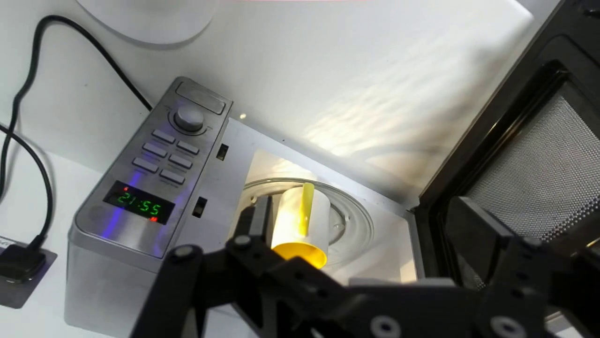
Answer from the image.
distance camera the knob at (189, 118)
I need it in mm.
363 mm.
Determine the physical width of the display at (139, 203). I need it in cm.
Probably around 2.3 cm.
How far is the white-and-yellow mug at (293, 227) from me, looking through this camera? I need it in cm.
Around 43.5 cm.
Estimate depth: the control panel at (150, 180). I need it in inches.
Estimated at 12.0 in.
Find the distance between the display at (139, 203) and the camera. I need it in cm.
The depth is 29.0 cm.
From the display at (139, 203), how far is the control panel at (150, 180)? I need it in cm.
It comes to 2.5 cm.
